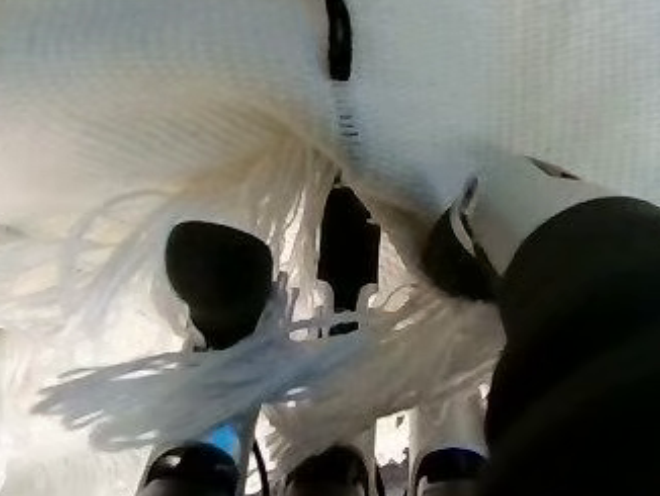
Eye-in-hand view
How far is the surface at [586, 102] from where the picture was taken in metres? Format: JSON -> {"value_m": 0.114}
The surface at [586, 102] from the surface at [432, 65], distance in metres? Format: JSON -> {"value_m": 0.031}
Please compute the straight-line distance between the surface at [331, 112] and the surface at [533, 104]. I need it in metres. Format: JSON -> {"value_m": 0.040}
